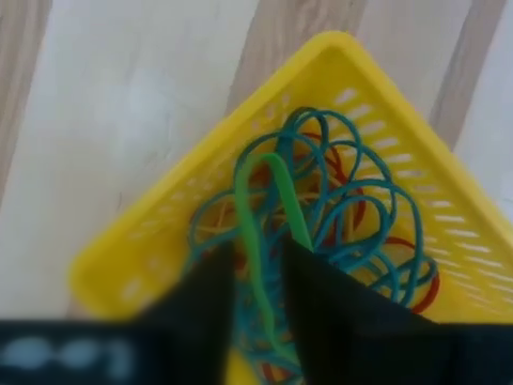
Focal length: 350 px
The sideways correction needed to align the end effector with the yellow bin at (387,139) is 0.042 meters to the right.
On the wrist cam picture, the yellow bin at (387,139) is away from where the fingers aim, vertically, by 0.034 meters up.
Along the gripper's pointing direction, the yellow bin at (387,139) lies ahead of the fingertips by 0.017 meters.
